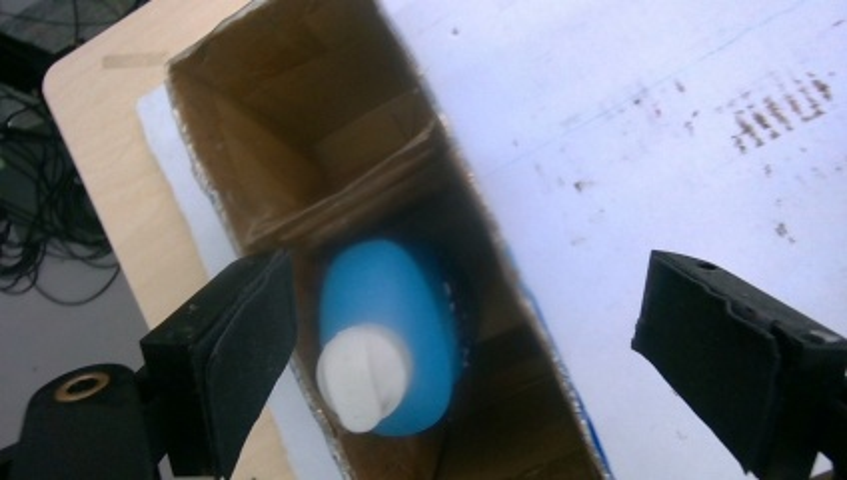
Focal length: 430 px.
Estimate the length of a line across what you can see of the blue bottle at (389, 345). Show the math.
Real size ≈ 7.8 cm
Opposite edges: (389, 241), (389, 435)
Apparent size = 435 - 241 = 194 px
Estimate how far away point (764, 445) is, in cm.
6.6
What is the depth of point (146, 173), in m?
0.393
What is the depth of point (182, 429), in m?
0.064
